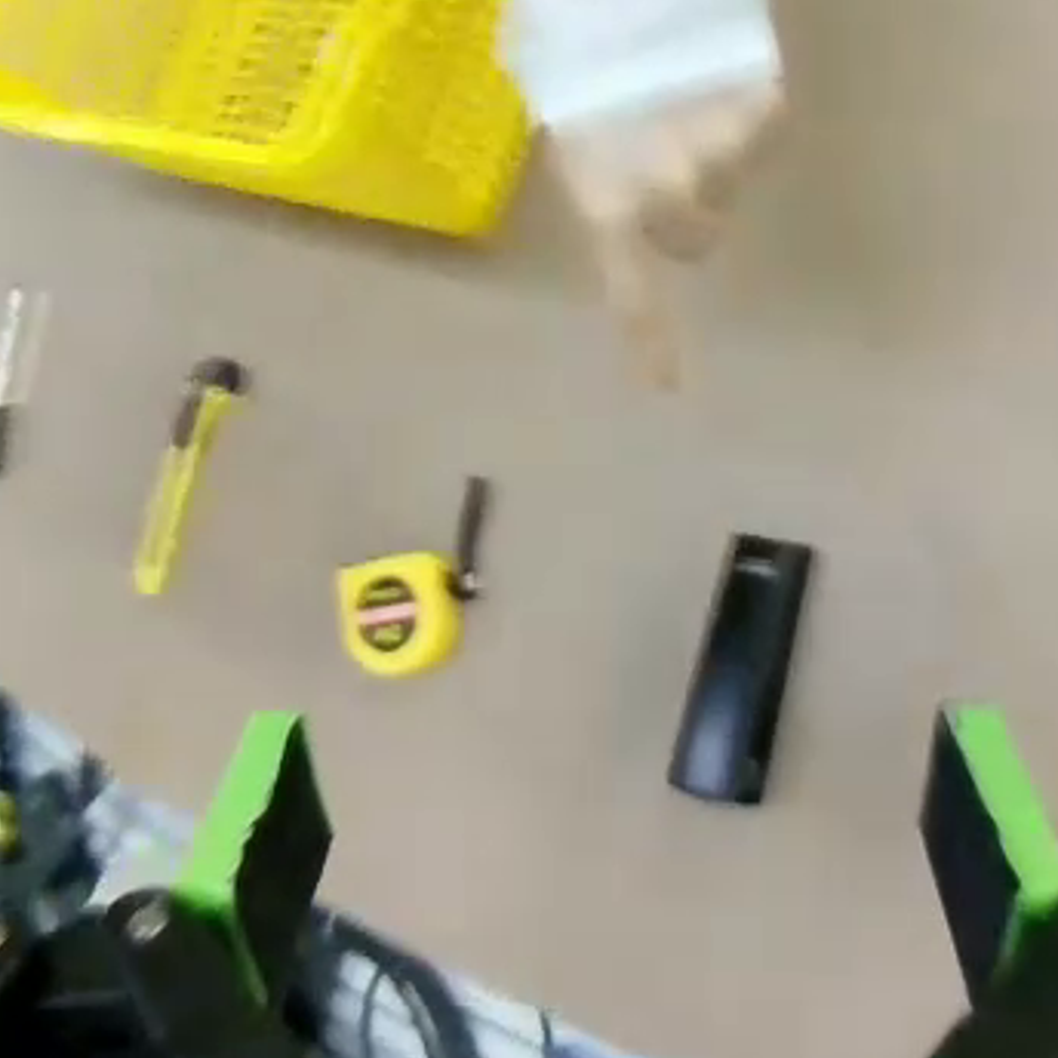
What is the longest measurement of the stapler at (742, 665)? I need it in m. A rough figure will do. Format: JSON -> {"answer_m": 0.11}
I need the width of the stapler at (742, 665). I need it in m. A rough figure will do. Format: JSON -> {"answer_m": 0.04}
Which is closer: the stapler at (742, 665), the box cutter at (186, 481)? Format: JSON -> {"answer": "stapler"}
